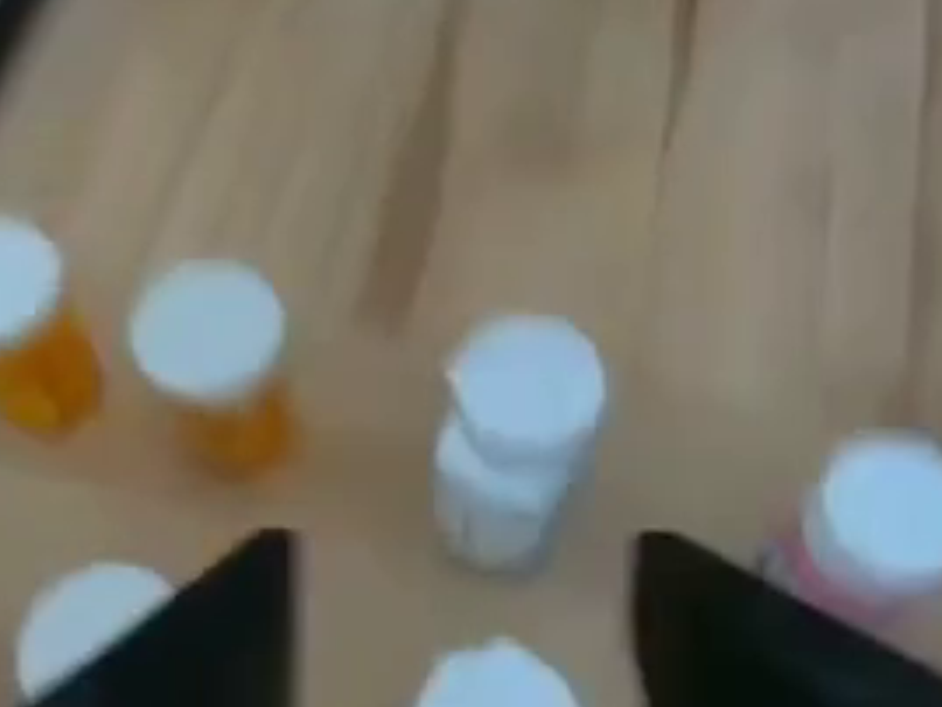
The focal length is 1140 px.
Jaw opening for the white medicine bottle at pixel (523, 421) in centimeters? Tell me briefly.
=> Somewhere near 4.3 cm.
